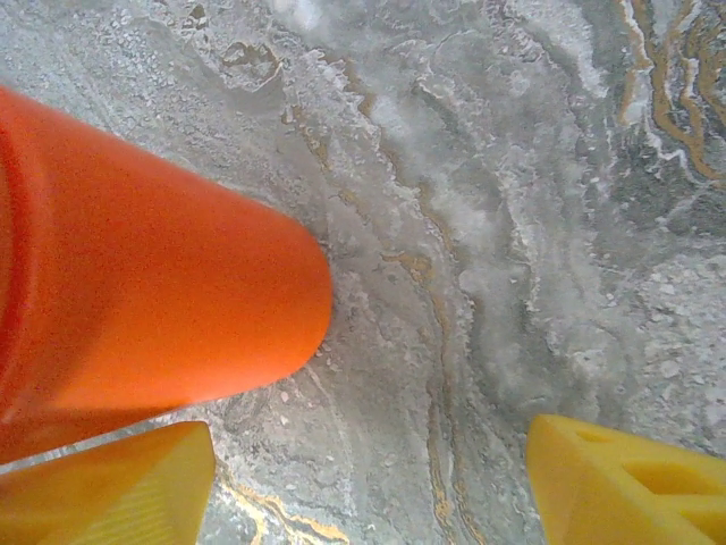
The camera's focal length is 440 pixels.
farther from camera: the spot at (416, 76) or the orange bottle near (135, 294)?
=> spot at (416, 76)
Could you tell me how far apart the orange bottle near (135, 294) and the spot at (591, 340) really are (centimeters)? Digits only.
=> 10.2
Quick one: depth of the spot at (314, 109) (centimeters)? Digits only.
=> 13.7
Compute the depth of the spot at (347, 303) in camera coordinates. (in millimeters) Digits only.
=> 129
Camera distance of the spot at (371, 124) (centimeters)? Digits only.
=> 13.1
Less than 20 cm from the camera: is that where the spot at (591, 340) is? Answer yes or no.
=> yes
